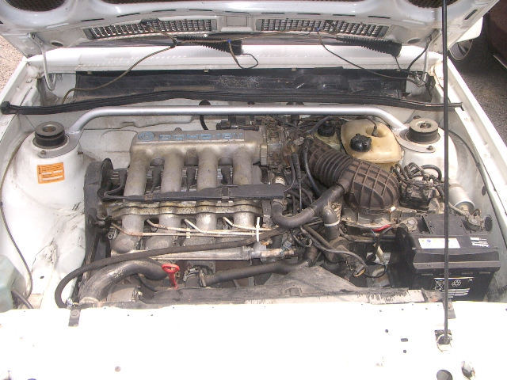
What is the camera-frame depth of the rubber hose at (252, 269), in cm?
128.3
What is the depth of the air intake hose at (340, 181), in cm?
133.7
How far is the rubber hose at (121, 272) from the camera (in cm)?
118.5
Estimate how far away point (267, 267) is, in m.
1.238
